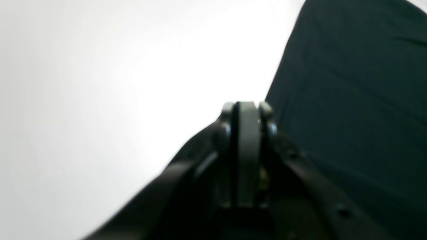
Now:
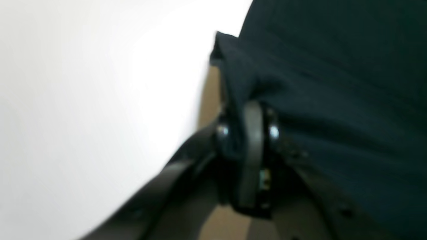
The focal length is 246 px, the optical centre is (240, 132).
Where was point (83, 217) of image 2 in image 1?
[110, 199]
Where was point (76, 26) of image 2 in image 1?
[137, 31]
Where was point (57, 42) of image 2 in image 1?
[118, 40]
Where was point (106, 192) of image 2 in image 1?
[138, 178]
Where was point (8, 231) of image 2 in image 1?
[32, 202]
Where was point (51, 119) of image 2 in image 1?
[99, 102]
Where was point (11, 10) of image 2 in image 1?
[86, 10]
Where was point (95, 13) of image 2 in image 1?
[155, 24]
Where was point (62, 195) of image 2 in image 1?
[94, 175]
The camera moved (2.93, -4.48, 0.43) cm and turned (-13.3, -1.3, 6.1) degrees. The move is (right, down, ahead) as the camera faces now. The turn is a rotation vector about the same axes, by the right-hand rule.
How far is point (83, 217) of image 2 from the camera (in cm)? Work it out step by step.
Match in image 1: (110, 199)
Lens distortion: small
With the camera's turn undone = (110, 199) rotated by (13.3, 1.3, -6.1) degrees = (127, 152)
Disparity in y = 152 - 217 = -65 px
Pixels from centre = 152 - 132 = 20 px
Depth = (focal length · move down - pixels from centre · move ahead) / disparity = (246 · (-4.48) - 20 · 0.43) / (-65) = (-1102.08 - 8.6) / (-65) = -1110.68 / (-65) = 17.1 cm
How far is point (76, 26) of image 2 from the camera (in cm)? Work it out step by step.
Match in image 1: (137, 31)
Lens distortion: small
With the camera's turn undone = (137, 31) rotated by (13.3, 1.3, -6.1) degrees = (116, -29)
Disparity in y = -29 - 26 = -55 px
Pixels from centre = -29 - 132 = -161 px
Depth = (focal length · move down - pixels from centre · move ahead) / disparity = (246 · (-4.48) - (-161) · 0.43) / (-55) = (-1102.08 - (-69.23)) / (-55) = -1032.85 / (-55) = 18.8 cm
